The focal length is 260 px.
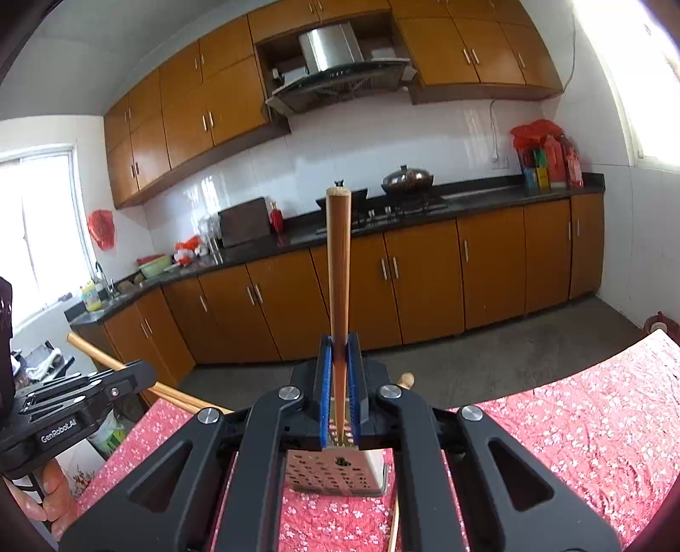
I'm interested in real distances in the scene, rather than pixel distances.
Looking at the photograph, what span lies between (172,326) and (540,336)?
2432mm

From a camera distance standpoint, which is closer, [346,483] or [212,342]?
[346,483]

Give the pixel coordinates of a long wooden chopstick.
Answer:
[338,263]

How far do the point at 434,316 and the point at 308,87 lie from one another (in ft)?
4.844

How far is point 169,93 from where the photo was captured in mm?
1270

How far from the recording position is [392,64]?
1.067 metres

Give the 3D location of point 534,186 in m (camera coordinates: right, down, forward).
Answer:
(1.354, -0.621, 1.373)

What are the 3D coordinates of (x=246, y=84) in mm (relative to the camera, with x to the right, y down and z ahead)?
(-579, -1192, 1238)

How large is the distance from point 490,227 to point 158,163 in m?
2.220

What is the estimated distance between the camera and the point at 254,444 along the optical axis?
5.2 cm

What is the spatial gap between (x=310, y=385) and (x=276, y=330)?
1534mm

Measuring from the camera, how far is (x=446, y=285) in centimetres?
132.3

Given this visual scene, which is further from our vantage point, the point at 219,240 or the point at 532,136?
the point at 219,240

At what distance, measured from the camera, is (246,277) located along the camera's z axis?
1.437 m

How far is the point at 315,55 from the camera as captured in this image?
1.191m

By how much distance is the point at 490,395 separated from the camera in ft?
3.207

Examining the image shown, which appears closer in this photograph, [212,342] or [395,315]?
[395,315]

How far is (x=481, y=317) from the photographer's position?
137.3cm

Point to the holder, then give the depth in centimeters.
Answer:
(363, 473), 22.0 centimeters
